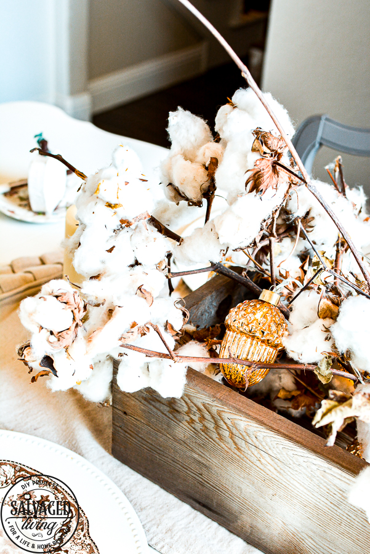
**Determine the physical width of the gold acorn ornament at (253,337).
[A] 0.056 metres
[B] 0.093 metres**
[A] 0.056 metres

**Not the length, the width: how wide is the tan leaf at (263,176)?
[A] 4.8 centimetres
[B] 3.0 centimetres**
[B] 3.0 centimetres

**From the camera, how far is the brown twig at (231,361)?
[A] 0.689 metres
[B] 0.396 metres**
[A] 0.689 metres

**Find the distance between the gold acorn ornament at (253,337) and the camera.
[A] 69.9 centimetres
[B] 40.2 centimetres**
[A] 69.9 centimetres

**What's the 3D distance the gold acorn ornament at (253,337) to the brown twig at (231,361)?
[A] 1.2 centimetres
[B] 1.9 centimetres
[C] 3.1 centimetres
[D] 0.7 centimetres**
[C] 3.1 centimetres

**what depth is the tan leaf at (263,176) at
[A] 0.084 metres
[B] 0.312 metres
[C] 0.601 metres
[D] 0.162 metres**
[C] 0.601 metres

